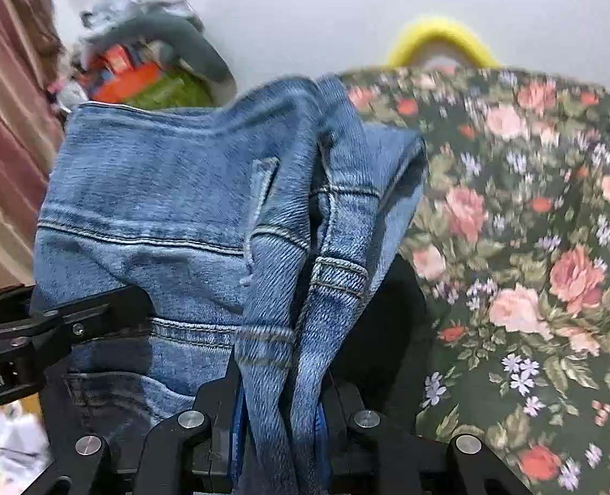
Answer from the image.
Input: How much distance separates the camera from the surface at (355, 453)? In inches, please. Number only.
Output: 2.7
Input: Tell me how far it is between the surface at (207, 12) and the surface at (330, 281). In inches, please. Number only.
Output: 58.5
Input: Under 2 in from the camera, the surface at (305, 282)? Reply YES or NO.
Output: NO
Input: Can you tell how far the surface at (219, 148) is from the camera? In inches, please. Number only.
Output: 5.5
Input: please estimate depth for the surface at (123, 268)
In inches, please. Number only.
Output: 5.0
